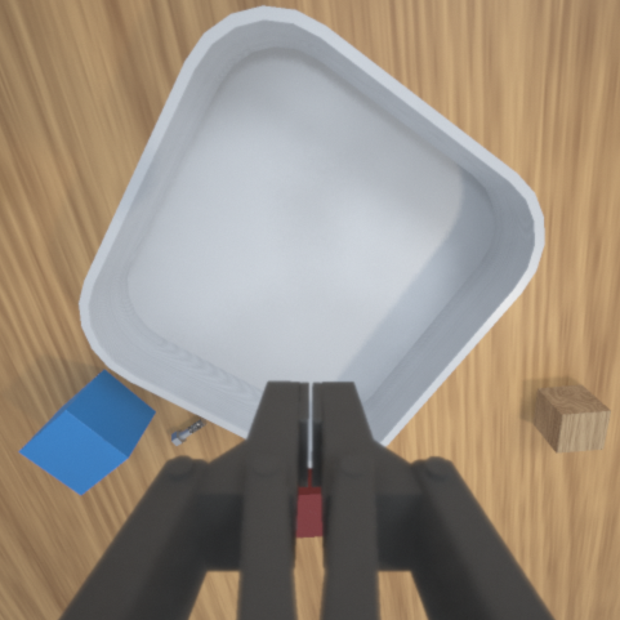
Which object, point [460, 145] or the block at [571, 418], has more distance to the camera? Return JSON.
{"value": "block at [571, 418]"}

Which object, point [182, 195] or the bolt at [184, 433], has more distance to the camera? Return JSON.
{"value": "bolt at [184, 433]"}

Which object, point [172, 411] or the cube at [90, 433], has more distance to the camera? Return JSON.
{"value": "point [172, 411]"}

Which object, point [426, 300] or point [440, 150], has more distance to the camera? Return JSON.
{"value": "point [426, 300]"}

